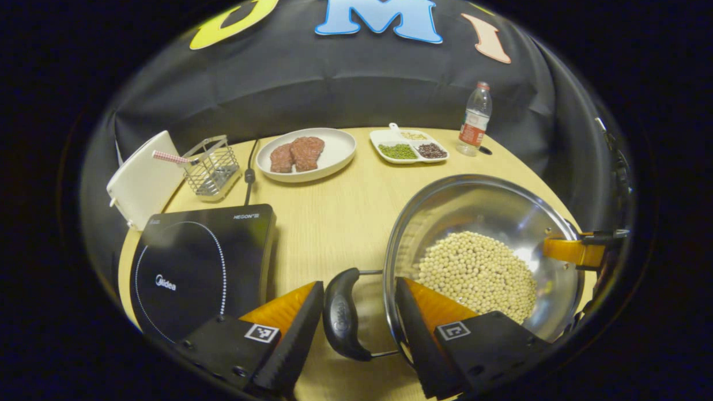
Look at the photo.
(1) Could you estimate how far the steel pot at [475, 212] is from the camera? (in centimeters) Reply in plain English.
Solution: The distance between the camera and the steel pot at [475, 212] comes out to 21.2 cm.
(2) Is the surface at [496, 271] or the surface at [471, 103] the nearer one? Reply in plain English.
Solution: Depth-wise, of the surface at [496, 271] and the surface at [471, 103], the nearer is the surface at [496, 271].
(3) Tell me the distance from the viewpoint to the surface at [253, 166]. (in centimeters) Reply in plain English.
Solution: The distance between the camera and the surface at [253, 166] comes out to 37.7 cm.
